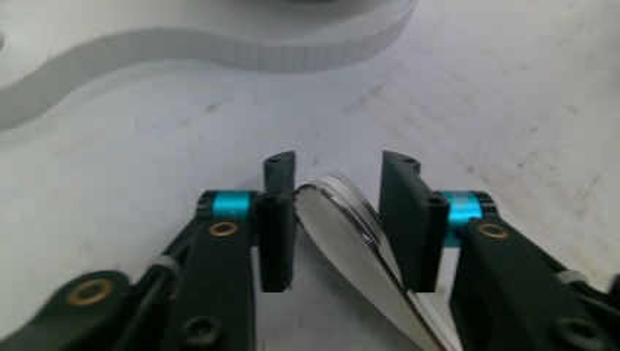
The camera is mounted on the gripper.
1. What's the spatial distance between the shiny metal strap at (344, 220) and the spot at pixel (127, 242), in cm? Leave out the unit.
7.0
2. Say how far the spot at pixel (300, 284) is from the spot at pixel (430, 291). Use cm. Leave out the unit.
4.3
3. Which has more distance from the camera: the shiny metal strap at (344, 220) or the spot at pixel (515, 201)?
spot at pixel (515, 201)
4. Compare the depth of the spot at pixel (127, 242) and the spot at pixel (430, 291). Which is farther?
spot at pixel (127, 242)
